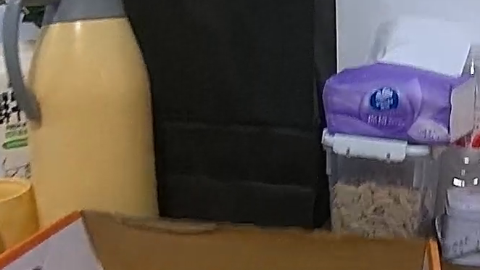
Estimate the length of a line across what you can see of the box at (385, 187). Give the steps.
Actual size ≈ 11.3 cm
Endpoints: (329, 182), (435, 192)
Apparent size = √((435 - 329)² + (192 - 182)²) = 106 px
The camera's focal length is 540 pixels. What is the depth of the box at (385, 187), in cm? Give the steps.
Depth = focal length × actual size / apparent size = 540 × 11.3 / 106 = 57.6 cm
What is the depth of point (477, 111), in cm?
57.3
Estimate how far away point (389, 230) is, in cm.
55.9
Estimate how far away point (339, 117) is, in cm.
54.8
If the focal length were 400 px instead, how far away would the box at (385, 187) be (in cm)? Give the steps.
Depth = focal length × actual size / apparent size = 400 × 11.3 / 106 = 42.6 cm
